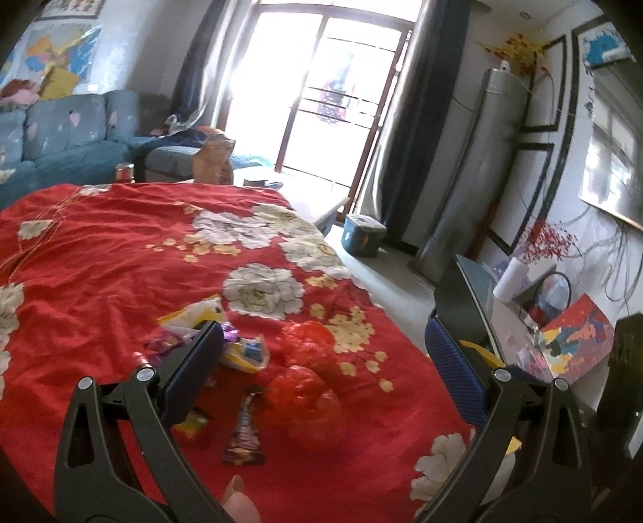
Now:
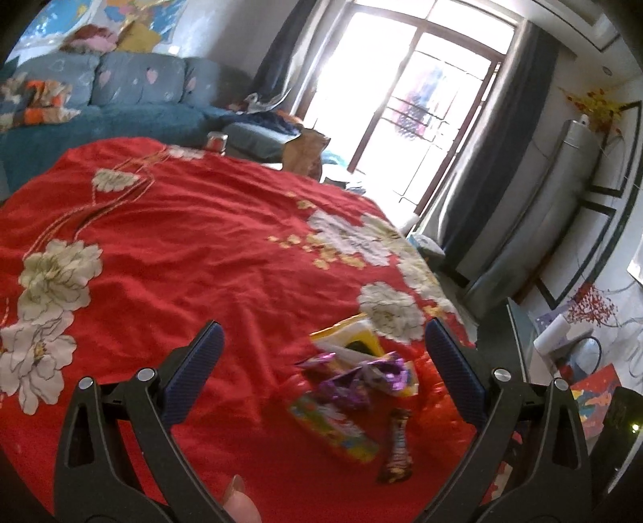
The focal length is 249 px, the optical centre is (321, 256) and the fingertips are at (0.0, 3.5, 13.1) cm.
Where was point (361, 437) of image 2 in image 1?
[191, 412]
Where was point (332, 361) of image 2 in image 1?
[170, 340]
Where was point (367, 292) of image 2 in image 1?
[236, 275]
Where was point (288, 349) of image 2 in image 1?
[147, 336]
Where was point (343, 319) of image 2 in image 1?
[193, 303]
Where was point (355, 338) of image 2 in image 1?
[201, 318]
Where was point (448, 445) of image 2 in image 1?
[300, 426]
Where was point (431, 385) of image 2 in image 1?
[285, 357]
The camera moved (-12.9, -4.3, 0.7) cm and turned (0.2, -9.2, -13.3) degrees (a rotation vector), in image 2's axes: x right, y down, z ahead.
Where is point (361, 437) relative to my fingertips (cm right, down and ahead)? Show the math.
In image 1: (191, 412)
Lens distortion: too large to triangulate
Depth by eye ≈ 14.6 cm
Right of the camera ≈ 3.0 cm
Down from the camera ≈ 13.4 cm
Offset = (right, down, depth) - fingertips = (3.0, 13.4, 14.6) - (0.0, 3.5, 13.1) = (3.0, 9.9, 1.5) cm
If I closed now, would that point be between the fingertips? no
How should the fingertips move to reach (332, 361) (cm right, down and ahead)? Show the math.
In image 1: (170, 340)
Lens distortion: too large to triangulate
Depth by eye ≈ 19.8 cm
Right of the camera ≈ 1.0 cm
Down from the camera ≈ 8.9 cm
Offset = (right, down, depth) - fingertips = (1.0, 8.9, 19.8) - (0.0, 3.5, 13.1) = (1.0, 5.4, 6.7) cm
If I closed now, would that point be between the fingertips? no
